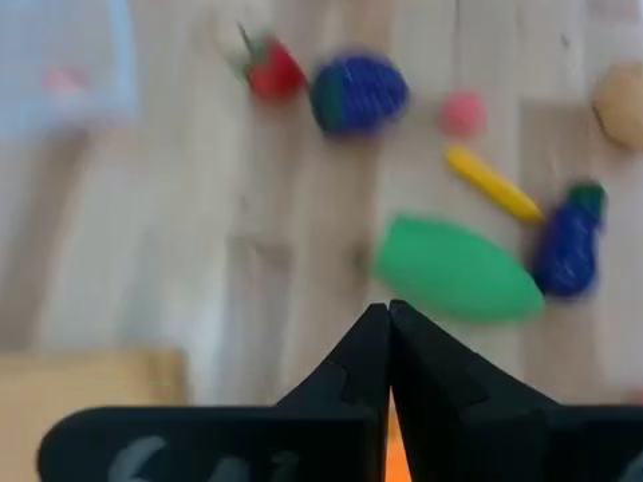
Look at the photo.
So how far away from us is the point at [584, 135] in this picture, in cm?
27.1 cm
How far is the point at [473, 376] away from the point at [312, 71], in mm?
255 mm
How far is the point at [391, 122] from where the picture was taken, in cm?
27.3 cm
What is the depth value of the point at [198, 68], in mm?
284 mm
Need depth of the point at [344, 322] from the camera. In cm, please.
23.9 cm
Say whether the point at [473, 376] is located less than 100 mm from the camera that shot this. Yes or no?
yes
